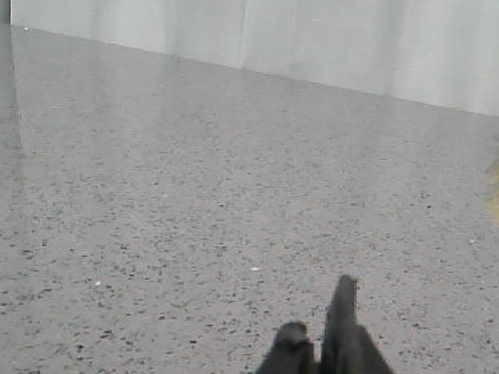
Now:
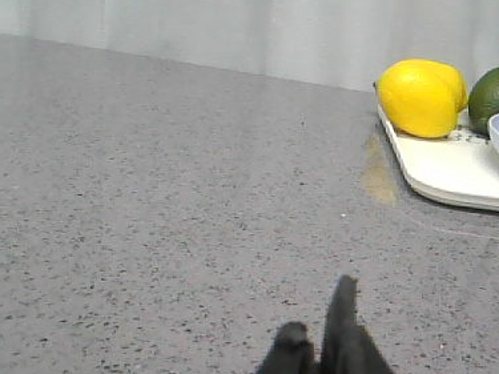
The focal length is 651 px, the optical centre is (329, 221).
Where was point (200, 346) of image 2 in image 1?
hidden
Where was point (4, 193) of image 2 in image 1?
[155, 201]
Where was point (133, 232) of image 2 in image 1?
[270, 244]
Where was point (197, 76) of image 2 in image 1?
[326, 96]
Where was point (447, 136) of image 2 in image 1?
out of view
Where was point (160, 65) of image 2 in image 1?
[291, 85]
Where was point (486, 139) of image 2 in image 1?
out of view
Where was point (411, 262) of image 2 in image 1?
out of view
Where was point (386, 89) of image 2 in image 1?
out of view
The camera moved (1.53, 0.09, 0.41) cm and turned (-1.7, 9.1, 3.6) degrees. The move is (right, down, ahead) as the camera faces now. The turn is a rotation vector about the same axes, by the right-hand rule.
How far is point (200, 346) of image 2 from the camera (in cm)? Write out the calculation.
In image 1: hidden, so can't triangulate
Depth by eye ≈ 26.5 cm
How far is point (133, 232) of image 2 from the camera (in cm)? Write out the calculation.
In image 1: (270, 244)
Lens distortion: small
Corrected for the turn = (270, 244) rotated by (1.7, -9.1, -3.6) degrees = (164, 232)
Shift in x = 164 − 133 = 31 px
Pixels from centre = 164 − 329 = -165 px
Depth = (focal length × move right − pixels from centre × move ahead) / shift = (651 × 1.53 − (-165) × 0.41) / 31 = (996.03 − (-67.65)) / 31 = 1063.68 / 31 = 34.3 cm
